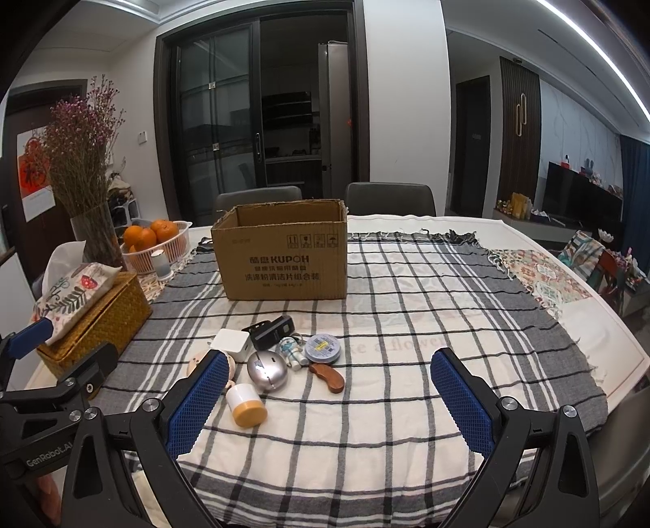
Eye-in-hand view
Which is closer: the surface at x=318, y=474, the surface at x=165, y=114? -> the surface at x=318, y=474
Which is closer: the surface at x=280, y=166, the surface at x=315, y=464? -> the surface at x=315, y=464
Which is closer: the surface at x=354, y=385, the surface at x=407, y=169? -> the surface at x=354, y=385
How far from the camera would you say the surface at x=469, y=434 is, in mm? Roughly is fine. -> 65 millimeters
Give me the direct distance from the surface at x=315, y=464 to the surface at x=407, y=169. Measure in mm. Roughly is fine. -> 1721 millimeters
